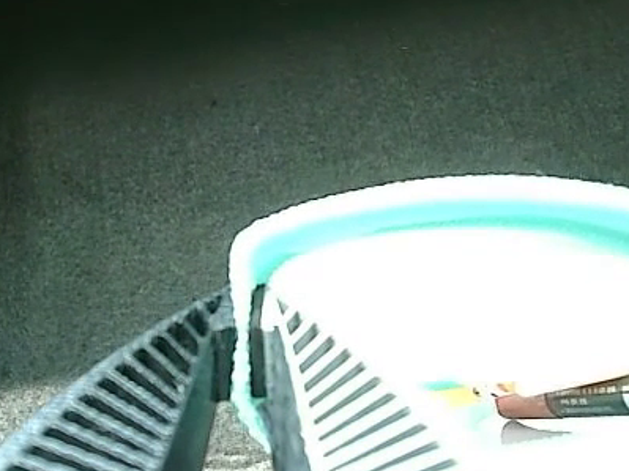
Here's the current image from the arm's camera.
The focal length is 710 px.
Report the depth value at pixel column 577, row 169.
About 0.251 m
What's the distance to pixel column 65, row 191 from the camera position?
About 0.271 m
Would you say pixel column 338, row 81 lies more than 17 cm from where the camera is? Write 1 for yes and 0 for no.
1
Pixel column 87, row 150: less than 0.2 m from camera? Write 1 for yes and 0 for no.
0
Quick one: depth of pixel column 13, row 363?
About 0.272 m
